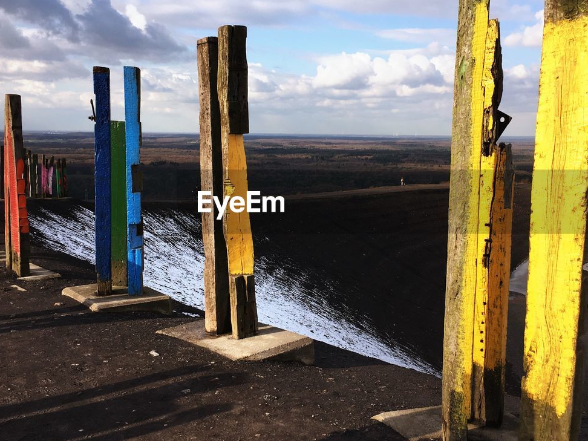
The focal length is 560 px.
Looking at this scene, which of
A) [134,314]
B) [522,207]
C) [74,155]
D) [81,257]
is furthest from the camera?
[74,155]

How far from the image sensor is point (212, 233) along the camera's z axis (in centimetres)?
545

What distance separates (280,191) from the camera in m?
33.9

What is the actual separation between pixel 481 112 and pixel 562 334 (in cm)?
133

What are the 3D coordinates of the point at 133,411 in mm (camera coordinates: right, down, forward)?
(-1180, 1409, 4177)

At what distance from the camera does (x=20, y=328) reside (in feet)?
20.0

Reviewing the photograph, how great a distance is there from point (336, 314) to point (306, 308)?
2.64 ft

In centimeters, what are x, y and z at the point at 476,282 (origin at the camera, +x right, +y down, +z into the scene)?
(111, 38, 341)

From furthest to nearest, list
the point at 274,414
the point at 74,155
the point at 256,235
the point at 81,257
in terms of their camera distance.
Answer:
the point at 74,155 > the point at 256,235 > the point at 81,257 > the point at 274,414

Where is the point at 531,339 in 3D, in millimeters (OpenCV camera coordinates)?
(1362, 679, 3239)

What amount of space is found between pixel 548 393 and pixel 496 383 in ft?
1.78

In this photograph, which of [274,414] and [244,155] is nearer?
[274,414]

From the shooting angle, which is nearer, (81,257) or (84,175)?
(81,257)

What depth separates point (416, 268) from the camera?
19.4 meters

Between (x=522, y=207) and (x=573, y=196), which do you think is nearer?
(x=573, y=196)

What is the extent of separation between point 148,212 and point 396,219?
1136cm

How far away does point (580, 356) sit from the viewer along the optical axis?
3137mm

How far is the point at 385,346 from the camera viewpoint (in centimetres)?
1165

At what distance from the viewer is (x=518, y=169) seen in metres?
59.8

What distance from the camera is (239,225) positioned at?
208 inches

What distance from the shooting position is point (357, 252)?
1886 cm

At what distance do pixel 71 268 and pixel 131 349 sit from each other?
166 inches

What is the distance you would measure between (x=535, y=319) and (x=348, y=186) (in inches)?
1454
